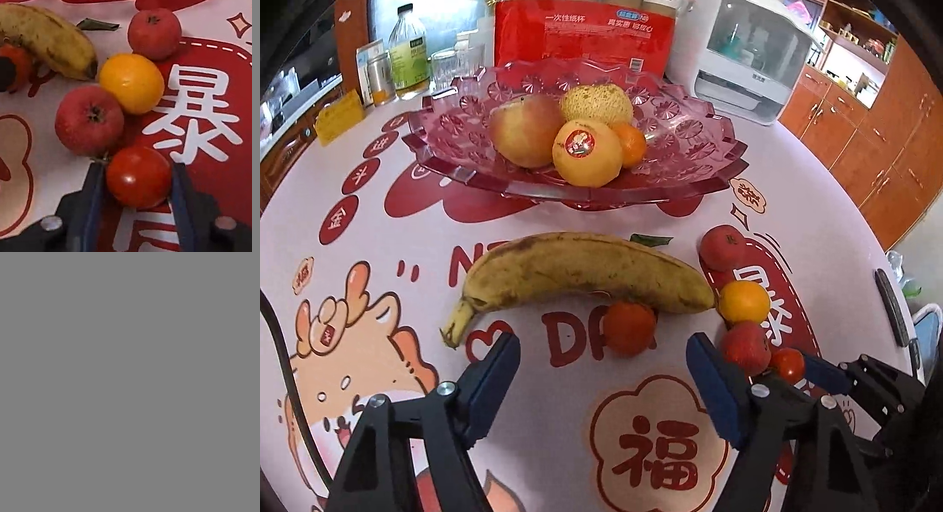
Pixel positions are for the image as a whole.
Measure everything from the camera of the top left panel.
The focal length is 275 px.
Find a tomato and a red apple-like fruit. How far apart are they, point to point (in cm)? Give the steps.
Tomato: pixel (138, 177), depth ≈ 10.6 cm
Red apple-like fruit: pixel (89, 125), depth ≈ 12.3 cm
Offset in the image plane ≈ 2.9 cm
Depth offset = 12.3 - 10.6 = 1.7 cm
Total distance = √(offset in the image plane² + depth offset²) = √(2.9² + 1.7²) = 3.4 cm
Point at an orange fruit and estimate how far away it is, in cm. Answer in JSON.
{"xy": [131, 82], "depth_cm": 13.8}
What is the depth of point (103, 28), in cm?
20.8
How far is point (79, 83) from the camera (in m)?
0.175
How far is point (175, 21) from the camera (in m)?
0.167
